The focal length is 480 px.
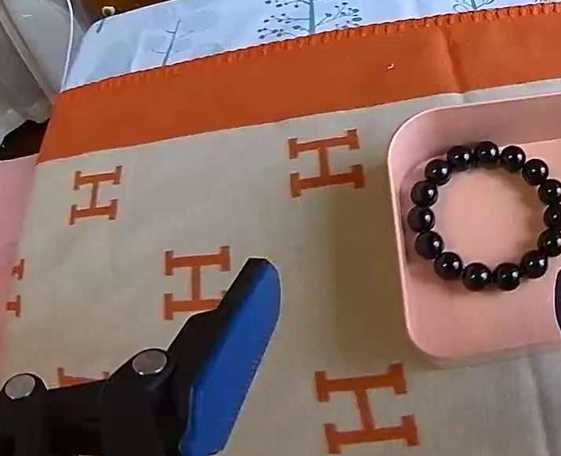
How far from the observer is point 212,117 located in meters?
0.335

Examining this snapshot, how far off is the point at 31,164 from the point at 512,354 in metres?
0.617

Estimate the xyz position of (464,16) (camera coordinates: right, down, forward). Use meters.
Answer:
(0.130, -0.154, 0.308)

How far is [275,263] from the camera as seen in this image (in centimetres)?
27.6

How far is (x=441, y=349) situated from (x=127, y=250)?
203mm

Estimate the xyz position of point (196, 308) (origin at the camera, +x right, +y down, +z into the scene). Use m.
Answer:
(-0.051, 0.047, 0.279)

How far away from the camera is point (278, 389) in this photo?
247 mm

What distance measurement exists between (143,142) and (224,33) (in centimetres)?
11.4

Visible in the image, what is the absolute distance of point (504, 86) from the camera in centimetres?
27.7

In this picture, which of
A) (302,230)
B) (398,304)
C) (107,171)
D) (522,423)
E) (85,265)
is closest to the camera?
(522,423)

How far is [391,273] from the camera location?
25.3cm

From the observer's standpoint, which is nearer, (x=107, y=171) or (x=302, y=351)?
(x=302, y=351)

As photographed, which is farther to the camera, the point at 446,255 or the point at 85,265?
the point at 85,265

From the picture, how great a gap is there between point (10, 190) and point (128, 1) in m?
0.640

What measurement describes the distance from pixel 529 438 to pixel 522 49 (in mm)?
251

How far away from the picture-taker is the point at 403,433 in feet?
0.716

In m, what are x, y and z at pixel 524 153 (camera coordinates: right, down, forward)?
(0.135, -0.040, 0.242)

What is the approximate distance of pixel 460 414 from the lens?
0.213 meters

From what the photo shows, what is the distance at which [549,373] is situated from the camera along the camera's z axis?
0.206m

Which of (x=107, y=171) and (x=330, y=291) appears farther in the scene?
(x=107, y=171)

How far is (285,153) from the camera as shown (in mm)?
304

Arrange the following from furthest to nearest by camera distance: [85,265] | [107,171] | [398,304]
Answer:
[107,171]
[85,265]
[398,304]

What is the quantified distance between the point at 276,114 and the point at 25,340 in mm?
245
